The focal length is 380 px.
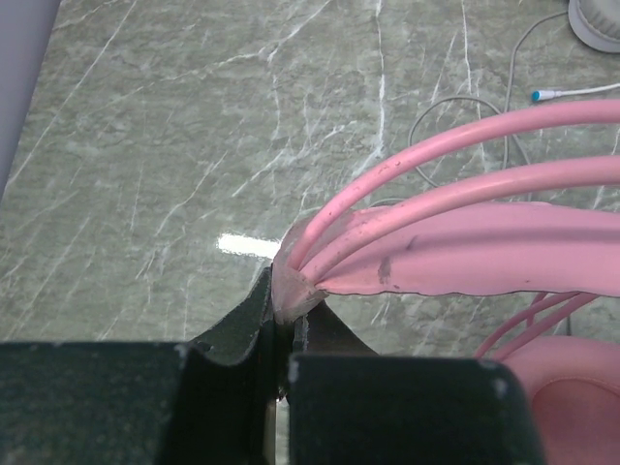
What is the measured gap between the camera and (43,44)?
52.2 cm

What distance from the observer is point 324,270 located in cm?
10.1

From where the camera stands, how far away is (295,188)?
0.439 m

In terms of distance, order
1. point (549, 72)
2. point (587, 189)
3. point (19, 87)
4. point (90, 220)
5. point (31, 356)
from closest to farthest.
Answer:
1. point (31, 356)
2. point (587, 189)
3. point (549, 72)
4. point (90, 220)
5. point (19, 87)

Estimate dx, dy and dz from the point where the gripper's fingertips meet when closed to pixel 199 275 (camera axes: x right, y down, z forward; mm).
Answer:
(-120, 29, 287)

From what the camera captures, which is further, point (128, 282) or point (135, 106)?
point (135, 106)

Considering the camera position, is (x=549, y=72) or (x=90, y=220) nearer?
(x=549, y=72)

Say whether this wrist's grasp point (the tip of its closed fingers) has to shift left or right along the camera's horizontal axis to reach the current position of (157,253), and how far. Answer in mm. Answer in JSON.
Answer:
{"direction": "left", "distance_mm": 173}

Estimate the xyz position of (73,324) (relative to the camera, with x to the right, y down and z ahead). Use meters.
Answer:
(-0.281, 0.106, 0.447)

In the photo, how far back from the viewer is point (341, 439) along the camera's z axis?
2.9 cm

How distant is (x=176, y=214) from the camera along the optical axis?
453mm

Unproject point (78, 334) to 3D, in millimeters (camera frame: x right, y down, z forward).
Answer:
(-272, 118, 445)

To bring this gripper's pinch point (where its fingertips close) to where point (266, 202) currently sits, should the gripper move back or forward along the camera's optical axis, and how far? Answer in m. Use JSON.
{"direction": "forward", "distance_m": 0.291}

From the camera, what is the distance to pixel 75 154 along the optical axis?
0.485 metres

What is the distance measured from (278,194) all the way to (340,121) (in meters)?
0.112

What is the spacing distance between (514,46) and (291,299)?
466 mm

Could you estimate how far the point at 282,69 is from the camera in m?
0.466

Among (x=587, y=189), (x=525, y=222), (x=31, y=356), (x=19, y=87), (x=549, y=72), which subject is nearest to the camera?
(x=31, y=356)

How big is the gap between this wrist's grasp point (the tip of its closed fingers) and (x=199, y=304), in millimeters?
312

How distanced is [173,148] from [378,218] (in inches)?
16.77

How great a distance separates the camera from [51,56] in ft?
1.691

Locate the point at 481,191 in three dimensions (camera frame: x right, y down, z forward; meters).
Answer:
(0.044, -0.011, 0.096)

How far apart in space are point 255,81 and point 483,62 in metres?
0.271

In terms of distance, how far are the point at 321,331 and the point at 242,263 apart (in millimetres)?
355

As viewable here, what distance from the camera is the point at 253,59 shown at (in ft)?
1.554

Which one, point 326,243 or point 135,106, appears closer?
point 326,243

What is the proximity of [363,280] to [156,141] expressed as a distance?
0.443 metres
